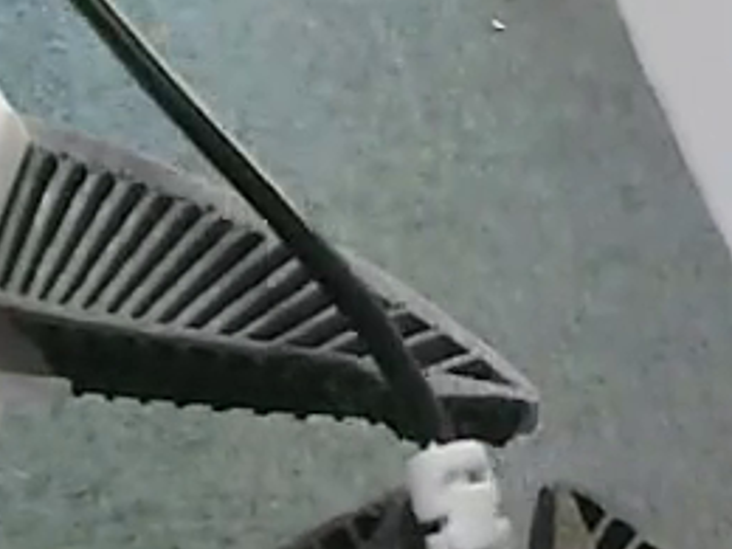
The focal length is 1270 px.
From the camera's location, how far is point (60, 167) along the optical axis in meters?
0.150

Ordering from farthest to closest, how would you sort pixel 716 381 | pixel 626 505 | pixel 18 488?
pixel 716 381 > pixel 626 505 > pixel 18 488

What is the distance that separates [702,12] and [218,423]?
1.353ft

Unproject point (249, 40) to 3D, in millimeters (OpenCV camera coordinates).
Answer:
(-55, -113, 634)

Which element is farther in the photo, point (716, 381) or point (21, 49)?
point (716, 381)

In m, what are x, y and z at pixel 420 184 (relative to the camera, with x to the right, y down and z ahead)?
(0.027, -0.044, 0.624)

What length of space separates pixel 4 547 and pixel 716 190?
44.5 cm

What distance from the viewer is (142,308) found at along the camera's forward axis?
0.480 feet

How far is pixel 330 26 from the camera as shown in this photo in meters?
0.670

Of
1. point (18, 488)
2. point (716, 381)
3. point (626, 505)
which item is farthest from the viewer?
point (716, 381)

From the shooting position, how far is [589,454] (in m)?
0.562

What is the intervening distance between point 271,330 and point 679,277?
0.549 m

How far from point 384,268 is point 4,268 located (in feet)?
1.431

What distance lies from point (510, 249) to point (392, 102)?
0.099m

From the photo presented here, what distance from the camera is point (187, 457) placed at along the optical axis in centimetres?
48.0

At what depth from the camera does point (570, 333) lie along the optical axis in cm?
60.4

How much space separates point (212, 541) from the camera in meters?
0.463

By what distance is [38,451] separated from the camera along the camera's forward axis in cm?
45.9

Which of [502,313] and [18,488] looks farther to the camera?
[502,313]

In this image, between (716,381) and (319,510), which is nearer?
(319,510)

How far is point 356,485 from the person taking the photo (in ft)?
1.642

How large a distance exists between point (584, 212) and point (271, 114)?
0.566ft

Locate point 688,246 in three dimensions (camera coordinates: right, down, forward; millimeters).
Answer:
(177, -16, 686)
